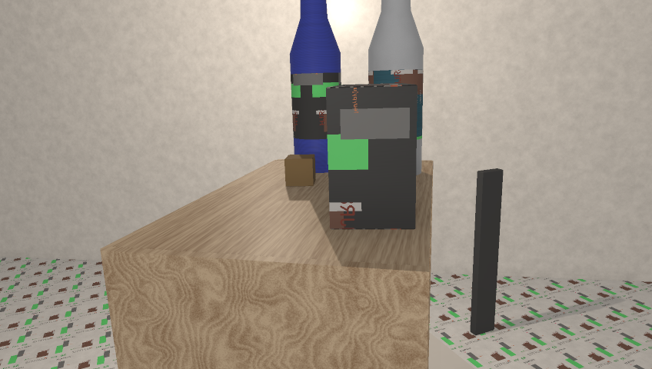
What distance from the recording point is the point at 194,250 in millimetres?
298

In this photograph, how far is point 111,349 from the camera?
2565mm

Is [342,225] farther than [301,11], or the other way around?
[301,11]

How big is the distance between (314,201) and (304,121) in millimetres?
146

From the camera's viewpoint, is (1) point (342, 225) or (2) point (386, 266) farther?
(1) point (342, 225)

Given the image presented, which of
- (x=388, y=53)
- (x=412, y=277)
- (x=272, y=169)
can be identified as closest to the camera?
(x=412, y=277)

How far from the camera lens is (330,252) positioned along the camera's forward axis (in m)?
0.286

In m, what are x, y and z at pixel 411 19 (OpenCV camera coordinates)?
(0.091, -0.174, 0.478)

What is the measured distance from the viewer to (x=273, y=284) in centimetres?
27.6

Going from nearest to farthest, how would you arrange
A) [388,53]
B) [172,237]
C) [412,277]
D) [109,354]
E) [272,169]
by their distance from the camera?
[412,277] → [172,237] → [388,53] → [272,169] → [109,354]

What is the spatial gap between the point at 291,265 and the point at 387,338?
0.233 ft

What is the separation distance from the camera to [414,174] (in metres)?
0.315

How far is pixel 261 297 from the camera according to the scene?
0.280 meters

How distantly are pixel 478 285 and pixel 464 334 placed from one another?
318 millimetres

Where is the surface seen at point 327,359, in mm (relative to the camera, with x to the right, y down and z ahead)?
(1, 108, 279)

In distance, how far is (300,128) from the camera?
532 mm

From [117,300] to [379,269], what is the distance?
7.14 inches

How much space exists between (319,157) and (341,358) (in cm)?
29.0

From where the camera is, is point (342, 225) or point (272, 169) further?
point (272, 169)

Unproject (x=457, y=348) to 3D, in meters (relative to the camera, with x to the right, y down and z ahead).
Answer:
(0.719, 0.895, 2.470)

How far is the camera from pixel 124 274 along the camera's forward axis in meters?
0.301

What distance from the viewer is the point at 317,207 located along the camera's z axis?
39.1 cm

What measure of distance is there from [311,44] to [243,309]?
1.067 feet
